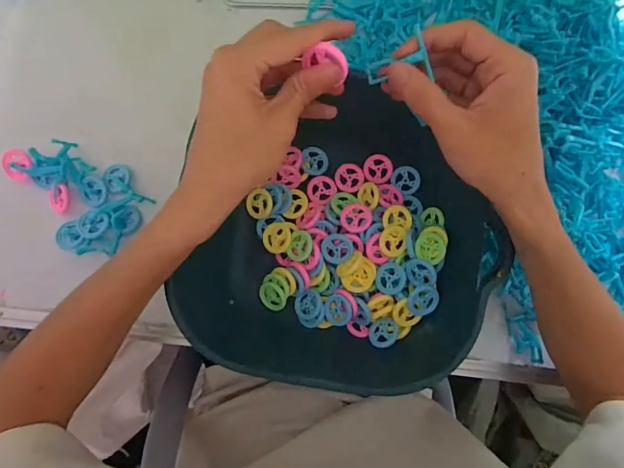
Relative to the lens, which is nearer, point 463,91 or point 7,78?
point 463,91

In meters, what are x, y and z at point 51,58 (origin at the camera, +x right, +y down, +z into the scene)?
(-0.258, -0.175, 0.392)

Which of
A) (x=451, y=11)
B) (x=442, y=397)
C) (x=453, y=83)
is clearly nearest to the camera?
(x=453, y=83)

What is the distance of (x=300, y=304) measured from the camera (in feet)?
1.235

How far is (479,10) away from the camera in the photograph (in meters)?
0.400

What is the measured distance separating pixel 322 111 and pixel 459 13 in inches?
9.99

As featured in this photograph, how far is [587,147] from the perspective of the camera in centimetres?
37.9

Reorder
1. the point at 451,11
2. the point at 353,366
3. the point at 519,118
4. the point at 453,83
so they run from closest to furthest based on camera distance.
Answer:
the point at 519,118 < the point at 453,83 < the point at 353,366 < the point at 451,11

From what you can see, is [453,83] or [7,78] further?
[7,78]

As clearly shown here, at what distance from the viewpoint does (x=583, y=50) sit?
0.374 meters

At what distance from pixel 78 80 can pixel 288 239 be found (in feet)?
0.869

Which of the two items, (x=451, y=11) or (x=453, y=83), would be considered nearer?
(x=453, y=83)

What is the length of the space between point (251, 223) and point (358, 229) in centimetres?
10.7

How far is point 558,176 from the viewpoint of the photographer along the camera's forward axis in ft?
1.254

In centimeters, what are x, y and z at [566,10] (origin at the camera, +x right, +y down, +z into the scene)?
(25.9, -22.7, 39.2)

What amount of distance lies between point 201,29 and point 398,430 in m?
0.470

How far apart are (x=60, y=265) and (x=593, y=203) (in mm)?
564

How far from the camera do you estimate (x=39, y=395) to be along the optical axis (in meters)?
0.266

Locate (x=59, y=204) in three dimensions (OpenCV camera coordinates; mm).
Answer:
(-242, -28, 377)

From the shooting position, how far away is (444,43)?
23.3 centimetres

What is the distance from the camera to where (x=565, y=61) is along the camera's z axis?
385mm

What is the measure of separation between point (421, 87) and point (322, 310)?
0.720 ft

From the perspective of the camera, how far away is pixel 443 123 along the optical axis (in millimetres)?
239
